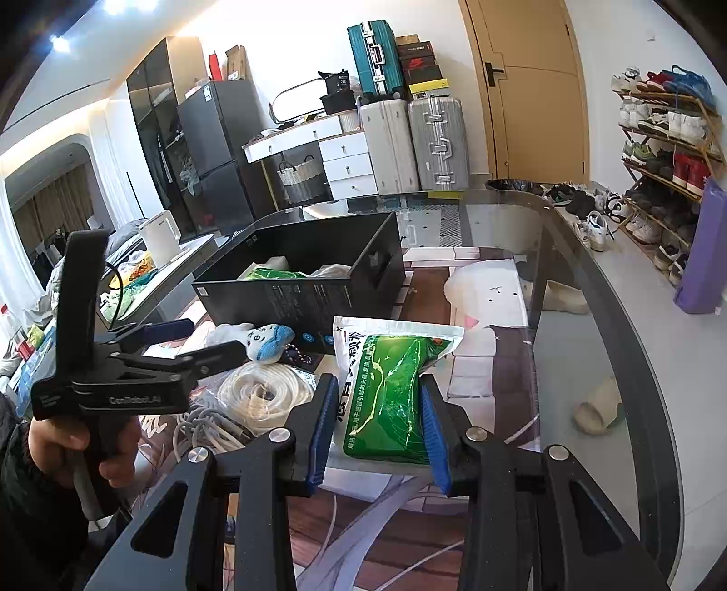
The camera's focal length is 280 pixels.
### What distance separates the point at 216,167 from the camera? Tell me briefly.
Roughly 1863 millimetres from the viewpoint.

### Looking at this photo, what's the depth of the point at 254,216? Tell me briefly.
Somewhere near 2142 millimetres.

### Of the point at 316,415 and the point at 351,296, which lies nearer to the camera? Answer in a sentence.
The point at 316,415 is closer.

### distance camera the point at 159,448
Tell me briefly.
About 168 millimetres.

